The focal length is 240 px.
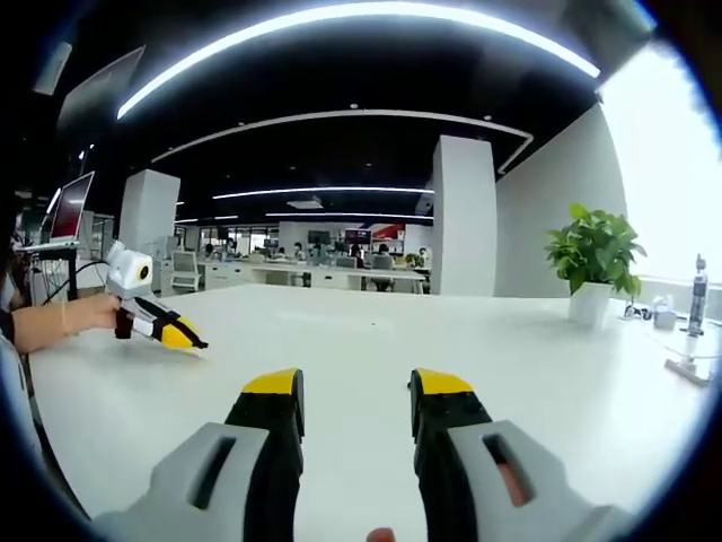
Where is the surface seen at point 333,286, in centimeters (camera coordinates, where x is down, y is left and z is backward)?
(17.9, 30.5, -265.0)

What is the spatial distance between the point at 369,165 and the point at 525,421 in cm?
421.6

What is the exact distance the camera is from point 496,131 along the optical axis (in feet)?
7.96

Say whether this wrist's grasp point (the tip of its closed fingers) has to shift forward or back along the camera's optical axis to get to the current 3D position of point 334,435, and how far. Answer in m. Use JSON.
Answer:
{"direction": "forward", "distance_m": 0.065}

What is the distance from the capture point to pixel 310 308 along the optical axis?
2.356 feet

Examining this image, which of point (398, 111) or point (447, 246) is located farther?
point (447, 246)

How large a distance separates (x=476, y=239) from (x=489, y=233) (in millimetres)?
236

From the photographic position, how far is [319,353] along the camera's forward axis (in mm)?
381

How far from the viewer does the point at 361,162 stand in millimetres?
3771

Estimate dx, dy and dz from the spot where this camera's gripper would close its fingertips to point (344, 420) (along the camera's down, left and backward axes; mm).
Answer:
(105, 28, -90)

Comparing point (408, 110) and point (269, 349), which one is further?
point (408, 110)

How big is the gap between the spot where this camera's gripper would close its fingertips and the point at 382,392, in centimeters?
17.8

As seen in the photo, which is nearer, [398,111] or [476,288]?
[398,111]

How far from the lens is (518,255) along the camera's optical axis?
9.864ft

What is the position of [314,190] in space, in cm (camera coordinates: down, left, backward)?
(-160.2, 93.0, -452.4)

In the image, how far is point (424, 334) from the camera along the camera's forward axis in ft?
1.64

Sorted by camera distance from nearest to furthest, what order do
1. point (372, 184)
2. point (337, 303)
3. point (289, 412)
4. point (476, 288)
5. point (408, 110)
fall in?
point (289, 412) → point (337, 303) → point (408, 110) → point (476, 288) → point (372, 184)

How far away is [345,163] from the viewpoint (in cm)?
385.1

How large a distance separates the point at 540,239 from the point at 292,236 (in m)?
4.47

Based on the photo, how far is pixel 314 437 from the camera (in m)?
0.19

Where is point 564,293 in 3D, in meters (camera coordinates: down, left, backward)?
(0.264, -2.357, -1.986)

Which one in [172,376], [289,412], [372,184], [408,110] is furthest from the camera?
[372,184]

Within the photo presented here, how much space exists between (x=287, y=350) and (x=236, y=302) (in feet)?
1.47

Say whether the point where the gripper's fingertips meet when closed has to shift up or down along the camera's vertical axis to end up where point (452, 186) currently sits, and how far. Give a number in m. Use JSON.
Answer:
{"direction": "up", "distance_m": 1.233}

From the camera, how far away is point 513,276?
10.183 ft

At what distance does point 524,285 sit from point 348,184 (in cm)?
359.5

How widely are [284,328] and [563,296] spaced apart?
9.650 feet
